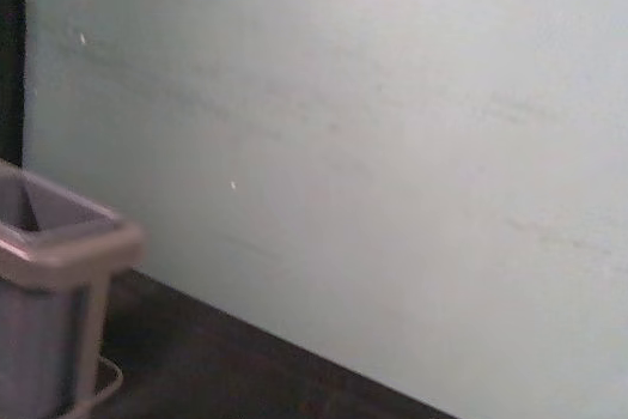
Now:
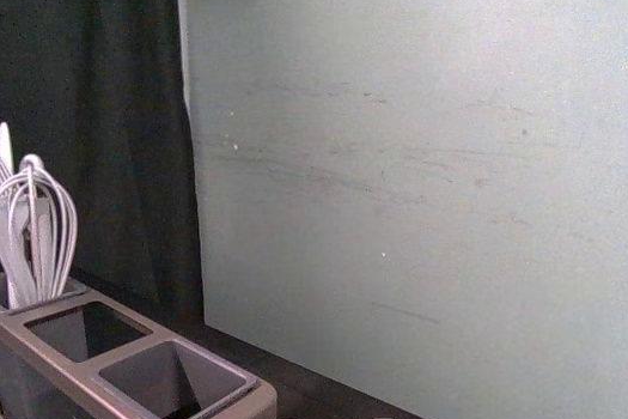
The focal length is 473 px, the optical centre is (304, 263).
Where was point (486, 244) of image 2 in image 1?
[330, 188]
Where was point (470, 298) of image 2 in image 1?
[308, 237]
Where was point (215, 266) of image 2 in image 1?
[40, 173]
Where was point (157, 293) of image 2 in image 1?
out of view
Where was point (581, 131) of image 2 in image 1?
[425, 97]
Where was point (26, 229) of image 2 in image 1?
out of view
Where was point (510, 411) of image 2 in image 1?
[327, 343]
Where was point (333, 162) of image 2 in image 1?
[194, 79]
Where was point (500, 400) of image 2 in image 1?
[320, 333]
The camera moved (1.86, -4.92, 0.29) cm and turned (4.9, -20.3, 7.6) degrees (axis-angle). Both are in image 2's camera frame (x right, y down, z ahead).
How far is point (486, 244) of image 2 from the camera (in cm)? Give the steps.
In image 1: (330, 188)
Lens distortion: small
Without the rotation = (330, 188) rotated by (-4.9, 20.3, -7.6) degrees = (499, 210)
Disparity in y = 210 − 244 = -34 px
Pixels from centre = 210 − 263 = -53 px
Depth = (focal length × move down − pixels from centre × move ahead) ÷ disparity = (473 × (-4.92) − (-53) × 0.29) ÷ (-34) = (-2327.16 − (-15.37)) ÷ (-34) = -2311.79 ÷ (-34) = 68.0 cm
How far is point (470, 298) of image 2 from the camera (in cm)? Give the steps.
In image 1: (308, 237)
Lens distortion: small
Without the rotation = (308, 237) rotated by (-4.9, 20.3, -7.6) degrees = (482, 265)
Disparity in y = 265 − 298 = -33 px
Pixels from centre = 265 − 263 = 2 px
Depth = (focal length × move down − pixels from centre × move ahead) ÷ disparity = (473 × (-4.92) − 2 × 0.29) ÷ (-33) = (-2327.16 − 0.58) ÷ (-33) = -2327.74 ÷ (-33) = 70.5 cm
